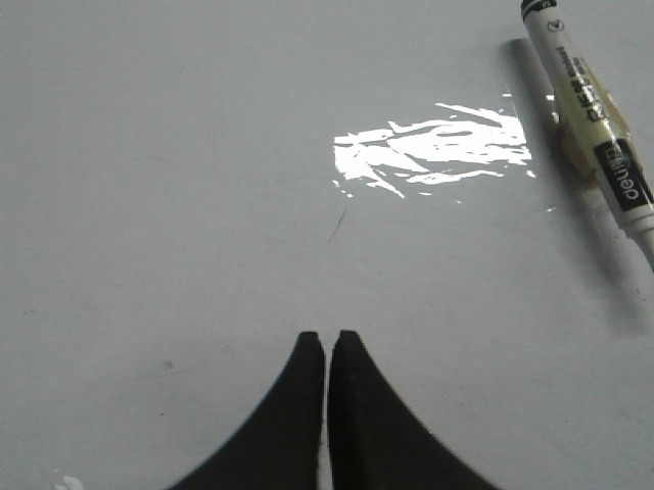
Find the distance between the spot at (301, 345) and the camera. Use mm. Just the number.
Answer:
101
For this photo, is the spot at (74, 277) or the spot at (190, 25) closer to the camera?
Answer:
spot at (74, 277)
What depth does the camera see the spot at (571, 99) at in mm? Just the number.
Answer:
211
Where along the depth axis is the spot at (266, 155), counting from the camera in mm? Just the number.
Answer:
228
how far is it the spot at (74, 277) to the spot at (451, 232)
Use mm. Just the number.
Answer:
158
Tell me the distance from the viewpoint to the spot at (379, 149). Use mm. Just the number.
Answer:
229
